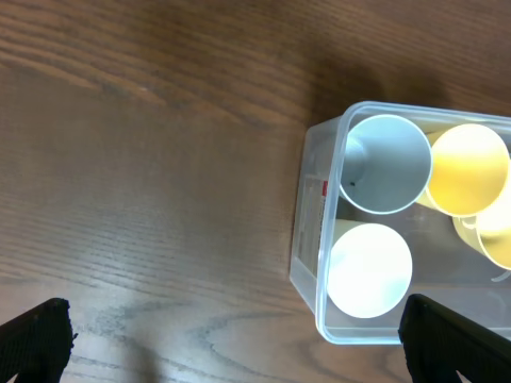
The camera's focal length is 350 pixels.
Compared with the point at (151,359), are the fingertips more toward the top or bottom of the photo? top
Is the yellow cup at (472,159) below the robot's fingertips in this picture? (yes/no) no
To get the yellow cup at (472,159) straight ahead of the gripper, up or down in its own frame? down
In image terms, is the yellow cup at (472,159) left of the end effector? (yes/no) no
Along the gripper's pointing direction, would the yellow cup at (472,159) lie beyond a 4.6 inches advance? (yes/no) yes
